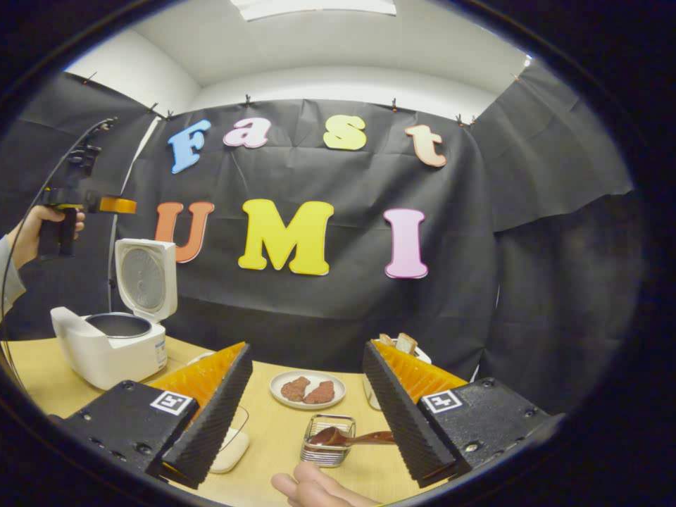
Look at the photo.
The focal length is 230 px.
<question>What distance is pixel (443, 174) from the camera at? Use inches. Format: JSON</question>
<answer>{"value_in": 36.9}</answer>
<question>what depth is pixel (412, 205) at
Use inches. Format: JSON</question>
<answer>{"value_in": 35.7}</answer>
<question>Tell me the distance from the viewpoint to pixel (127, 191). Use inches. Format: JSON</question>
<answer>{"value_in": 26.3}</answer>
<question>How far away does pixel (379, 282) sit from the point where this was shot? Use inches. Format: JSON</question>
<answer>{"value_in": 33.4}</answer>
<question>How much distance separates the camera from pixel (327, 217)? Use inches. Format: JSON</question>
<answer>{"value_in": 34.7}</answer>
